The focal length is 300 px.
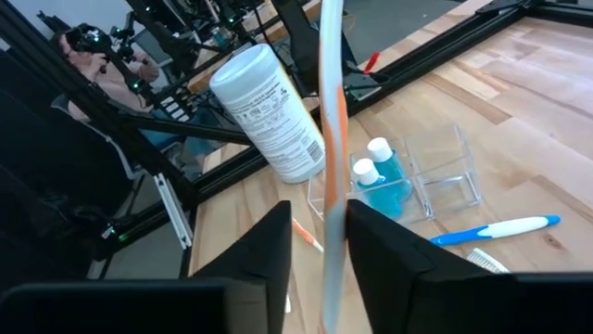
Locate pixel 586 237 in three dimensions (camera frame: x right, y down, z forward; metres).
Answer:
(0.259, 0.066, 0.265)

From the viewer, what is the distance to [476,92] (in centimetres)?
46.1

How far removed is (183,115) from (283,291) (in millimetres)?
1735

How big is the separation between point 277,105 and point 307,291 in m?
0.252

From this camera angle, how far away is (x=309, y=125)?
0.486 metres

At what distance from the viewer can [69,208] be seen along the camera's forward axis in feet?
1.952

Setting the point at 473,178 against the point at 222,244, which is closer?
the point at 473,178

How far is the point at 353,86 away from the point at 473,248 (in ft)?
1.198

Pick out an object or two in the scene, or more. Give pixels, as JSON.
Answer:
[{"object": "white-orange toothbrush", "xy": [331, 139]}]

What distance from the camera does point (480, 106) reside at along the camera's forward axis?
1.434ft

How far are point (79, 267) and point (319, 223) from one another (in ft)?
8.270

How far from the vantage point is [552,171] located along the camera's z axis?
12.56 inches

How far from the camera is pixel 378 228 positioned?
0.084 metres

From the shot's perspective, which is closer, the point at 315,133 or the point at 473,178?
the point at 473,178

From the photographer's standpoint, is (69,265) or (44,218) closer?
(44,218)

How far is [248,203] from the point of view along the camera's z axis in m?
0.553

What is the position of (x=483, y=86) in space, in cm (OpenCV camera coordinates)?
(29.2, -11.9, 46.3)

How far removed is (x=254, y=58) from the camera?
412mm
